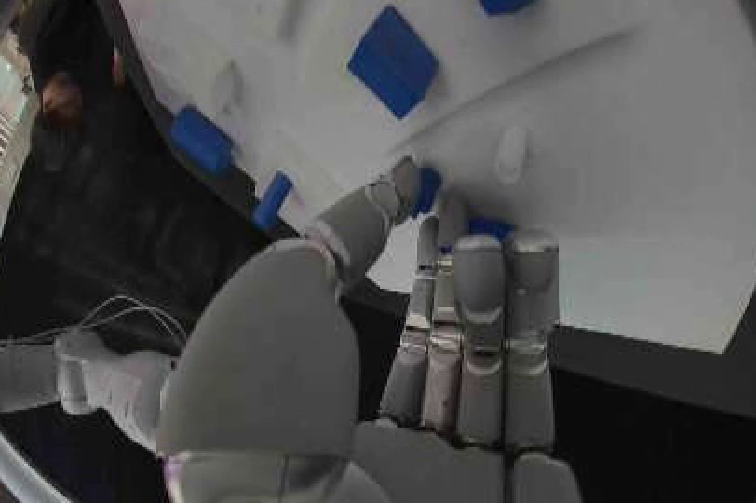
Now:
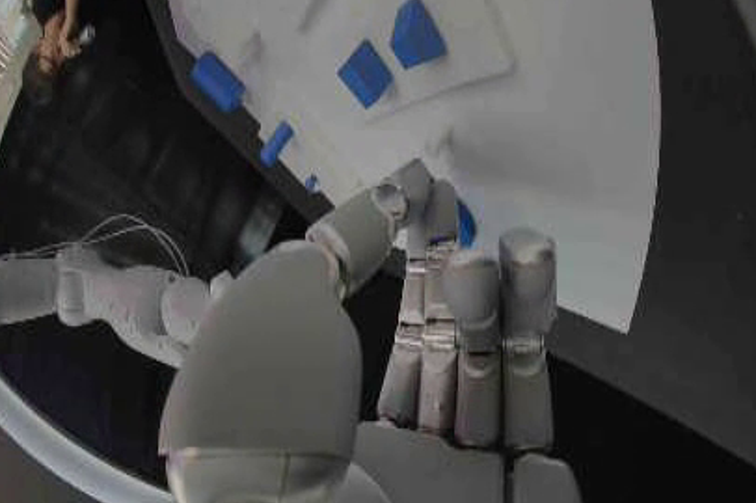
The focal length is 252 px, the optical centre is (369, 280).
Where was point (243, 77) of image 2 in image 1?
[227, 128]
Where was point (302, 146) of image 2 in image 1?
[305, 200]
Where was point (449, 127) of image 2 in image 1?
[526, 133]
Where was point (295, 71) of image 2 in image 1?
[285, 102]
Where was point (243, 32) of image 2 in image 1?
[215, 65]
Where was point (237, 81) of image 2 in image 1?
[222, 134]
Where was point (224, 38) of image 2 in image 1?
[196, 80]
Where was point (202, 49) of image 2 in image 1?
[176, 102]
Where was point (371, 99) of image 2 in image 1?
[409, 103]
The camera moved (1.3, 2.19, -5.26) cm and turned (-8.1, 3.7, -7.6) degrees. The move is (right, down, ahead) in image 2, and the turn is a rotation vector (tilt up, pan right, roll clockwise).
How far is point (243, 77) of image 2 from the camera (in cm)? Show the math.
Match in image 1: (227, 128)
Lens distortion: too large to triangulate
Estimated depth: about 22.6 cm
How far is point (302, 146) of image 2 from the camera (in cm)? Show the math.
Match in image 1: (305, 200)
Lens distortion: too large to triangulate
Estimated depth: about 25.3 cm
